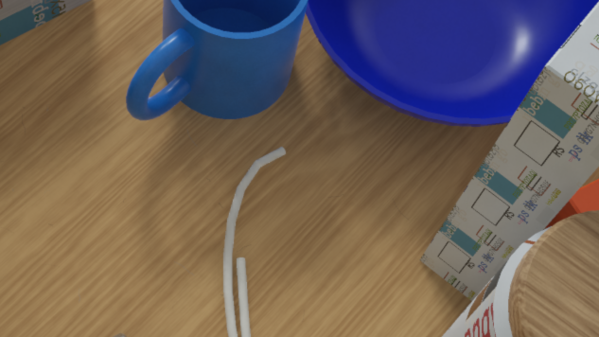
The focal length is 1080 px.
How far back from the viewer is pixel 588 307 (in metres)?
0.368

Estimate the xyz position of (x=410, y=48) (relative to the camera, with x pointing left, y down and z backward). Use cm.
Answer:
(-5.8, -6.3, -56.6)

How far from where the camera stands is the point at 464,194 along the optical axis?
448 millimetres

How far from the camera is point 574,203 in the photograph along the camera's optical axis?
50.4 centimetres

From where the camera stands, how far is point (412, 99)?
0.545m

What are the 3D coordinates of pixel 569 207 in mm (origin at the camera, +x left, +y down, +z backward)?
(-126, 18, -507)

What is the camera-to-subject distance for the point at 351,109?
0.550 m

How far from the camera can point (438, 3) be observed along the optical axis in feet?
1.904

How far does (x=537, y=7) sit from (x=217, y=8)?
0.170 m

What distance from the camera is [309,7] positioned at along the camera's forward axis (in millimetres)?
518

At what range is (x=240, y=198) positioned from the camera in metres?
0.517
